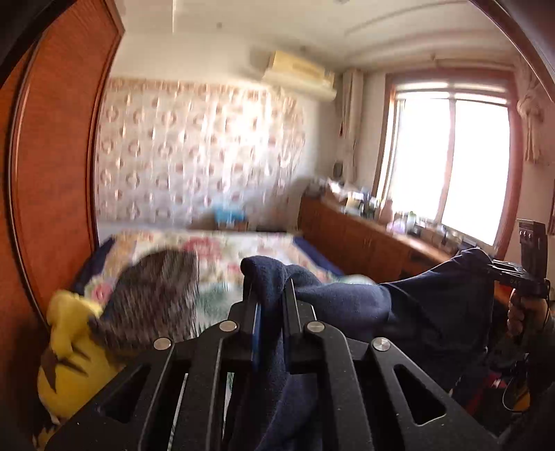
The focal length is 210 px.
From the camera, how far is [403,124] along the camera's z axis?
1.701 metres

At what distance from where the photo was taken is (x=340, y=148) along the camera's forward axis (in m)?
2.308

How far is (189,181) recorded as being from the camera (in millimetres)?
1934

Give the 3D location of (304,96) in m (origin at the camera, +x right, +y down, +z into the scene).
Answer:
(0.359, -1.551, 2.063)

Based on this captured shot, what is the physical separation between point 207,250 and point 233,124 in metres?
1.334

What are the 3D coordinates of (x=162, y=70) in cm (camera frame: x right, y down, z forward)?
(-106.2, -157.8, 141.0)

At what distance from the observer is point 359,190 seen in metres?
2.101

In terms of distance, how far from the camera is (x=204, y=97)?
1.685m

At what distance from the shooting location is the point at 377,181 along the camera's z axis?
1965 millimetres

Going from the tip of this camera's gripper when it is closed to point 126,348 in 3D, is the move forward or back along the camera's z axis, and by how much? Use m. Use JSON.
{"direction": "forward", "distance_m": 0.107}

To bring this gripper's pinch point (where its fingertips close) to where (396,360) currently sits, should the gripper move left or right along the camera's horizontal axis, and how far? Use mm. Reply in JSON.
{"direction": "right", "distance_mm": 42}

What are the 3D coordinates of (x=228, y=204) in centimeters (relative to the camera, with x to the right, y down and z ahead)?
(-45.7, -29.7, 217.1)

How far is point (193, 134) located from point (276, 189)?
1071 mm

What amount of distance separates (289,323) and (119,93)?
2.356m

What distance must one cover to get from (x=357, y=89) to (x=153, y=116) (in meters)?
2.216

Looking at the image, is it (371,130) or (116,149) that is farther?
(371,130)

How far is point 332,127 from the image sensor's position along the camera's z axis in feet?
7.672

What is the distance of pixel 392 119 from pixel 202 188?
6.939ft

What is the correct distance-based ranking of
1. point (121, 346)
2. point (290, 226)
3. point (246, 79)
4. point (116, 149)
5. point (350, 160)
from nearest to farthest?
point (121, 346)
point (116, 149)
point (246, 79)
point (350, 160)
point (290, 226)

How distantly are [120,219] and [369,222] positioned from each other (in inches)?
92.96

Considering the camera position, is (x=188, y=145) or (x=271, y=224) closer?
(x=188, y=145)

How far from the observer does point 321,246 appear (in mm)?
2173

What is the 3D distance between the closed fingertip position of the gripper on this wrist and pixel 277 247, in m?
1.409

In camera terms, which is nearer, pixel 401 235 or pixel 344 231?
pixel 401 235

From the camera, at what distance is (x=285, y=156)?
222.9 centimetres

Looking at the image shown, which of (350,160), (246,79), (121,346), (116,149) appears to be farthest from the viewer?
(350,160)

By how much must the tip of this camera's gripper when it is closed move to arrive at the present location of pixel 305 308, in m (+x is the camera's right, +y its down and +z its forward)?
(0.015, -0.001, -0.039)
